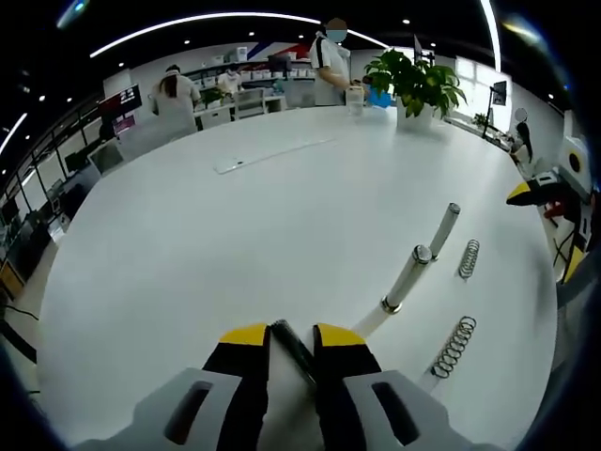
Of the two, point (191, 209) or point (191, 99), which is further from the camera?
point (191, 99)

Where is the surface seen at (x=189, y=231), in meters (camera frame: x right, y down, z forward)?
(-0.126, -0.002, 0.210)

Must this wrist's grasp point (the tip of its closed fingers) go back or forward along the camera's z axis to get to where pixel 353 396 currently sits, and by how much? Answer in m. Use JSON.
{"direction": "back", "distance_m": 0.067}

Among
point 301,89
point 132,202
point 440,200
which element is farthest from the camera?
point 301,89

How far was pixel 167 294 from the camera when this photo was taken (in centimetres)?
14.6

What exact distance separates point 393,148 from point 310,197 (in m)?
0.303

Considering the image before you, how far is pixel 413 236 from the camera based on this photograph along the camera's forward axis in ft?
0.604

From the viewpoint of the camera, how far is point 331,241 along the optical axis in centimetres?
18.6

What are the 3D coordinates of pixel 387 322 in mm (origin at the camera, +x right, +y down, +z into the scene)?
(65, 64, 122)

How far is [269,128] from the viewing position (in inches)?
23.04

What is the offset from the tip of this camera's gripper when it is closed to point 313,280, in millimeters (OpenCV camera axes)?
(10, -21, 40)

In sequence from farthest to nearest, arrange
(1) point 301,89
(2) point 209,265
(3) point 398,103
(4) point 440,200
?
1. (1) point 301,89
2. (3) point 398,103
3. (4) point 440,200
4. (2) point 209,265

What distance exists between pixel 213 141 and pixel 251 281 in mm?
552

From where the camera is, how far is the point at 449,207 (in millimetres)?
126

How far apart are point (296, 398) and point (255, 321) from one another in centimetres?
6.2

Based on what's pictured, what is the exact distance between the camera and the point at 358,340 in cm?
8.6

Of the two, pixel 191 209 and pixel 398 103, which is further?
pixel 398 103

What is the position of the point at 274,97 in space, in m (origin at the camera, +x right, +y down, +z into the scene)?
(-0.311, -1.965, 2.372)

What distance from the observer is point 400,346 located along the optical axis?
10.6 cm

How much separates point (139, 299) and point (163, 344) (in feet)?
0.200

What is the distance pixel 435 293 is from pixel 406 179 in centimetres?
21.0

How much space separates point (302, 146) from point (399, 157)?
211 mm

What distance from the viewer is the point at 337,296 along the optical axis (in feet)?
0.467

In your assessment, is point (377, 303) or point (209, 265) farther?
point (209, 265)

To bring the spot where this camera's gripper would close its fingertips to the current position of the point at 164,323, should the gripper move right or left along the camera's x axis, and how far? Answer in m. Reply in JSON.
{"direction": "left", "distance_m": 0.111}

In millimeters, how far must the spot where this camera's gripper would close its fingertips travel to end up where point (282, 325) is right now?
14

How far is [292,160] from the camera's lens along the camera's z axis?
0.345 metres
